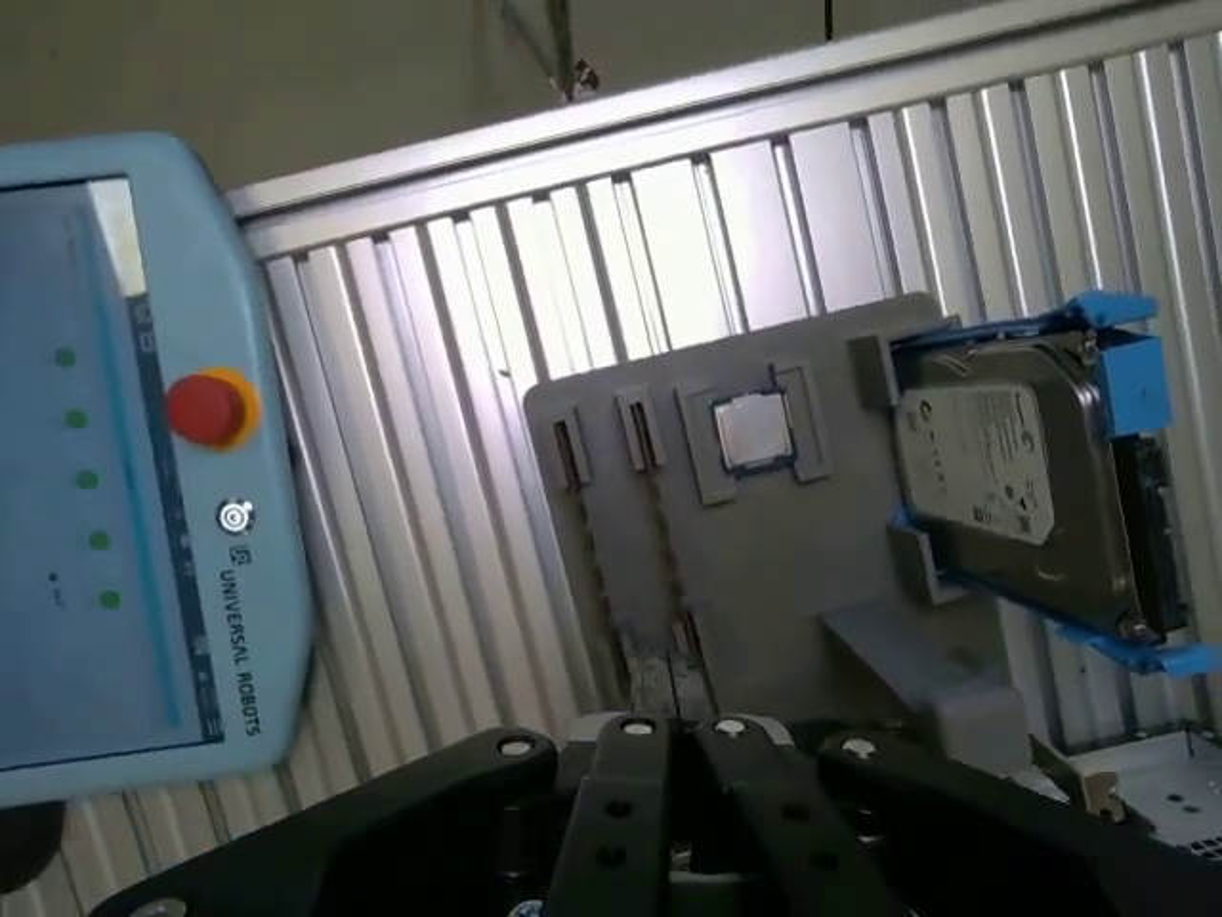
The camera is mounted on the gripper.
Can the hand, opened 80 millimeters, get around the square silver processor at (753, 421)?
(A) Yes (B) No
A
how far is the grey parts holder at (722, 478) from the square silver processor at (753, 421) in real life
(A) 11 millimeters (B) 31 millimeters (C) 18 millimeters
B
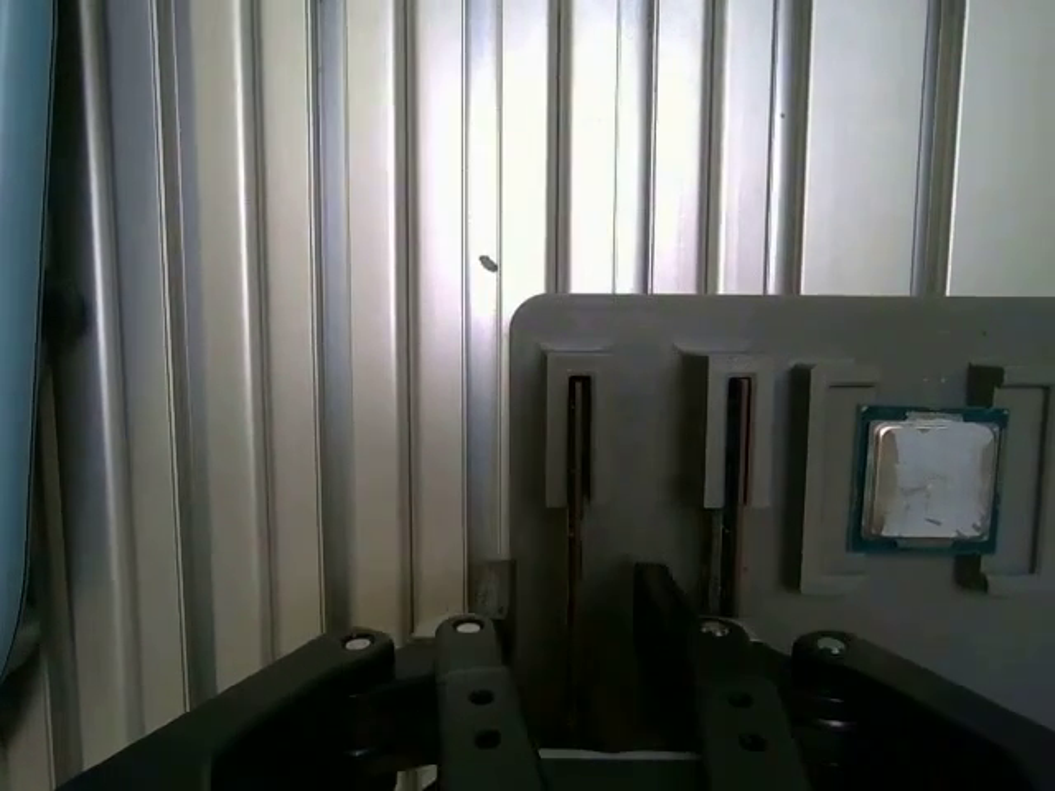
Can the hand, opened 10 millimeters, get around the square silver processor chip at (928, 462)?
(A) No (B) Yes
A
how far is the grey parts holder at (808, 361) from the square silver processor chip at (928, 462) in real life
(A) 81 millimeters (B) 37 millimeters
B
